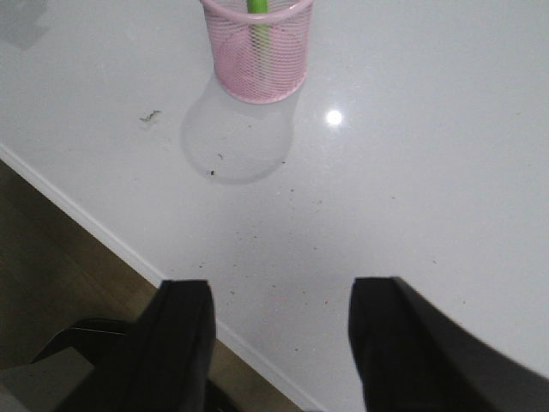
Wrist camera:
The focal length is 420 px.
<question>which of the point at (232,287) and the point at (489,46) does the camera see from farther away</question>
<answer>The point at (489,46) is further away.</answer>
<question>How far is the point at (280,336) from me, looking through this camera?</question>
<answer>Maybe 29.3cm.</answer>
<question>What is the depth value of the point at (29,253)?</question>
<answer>110.1cm from the camera.</answer>
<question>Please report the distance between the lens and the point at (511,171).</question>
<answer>I'd say 34.1cm.</answer>
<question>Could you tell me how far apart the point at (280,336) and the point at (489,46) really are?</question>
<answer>Around 31.5cm.</answer>
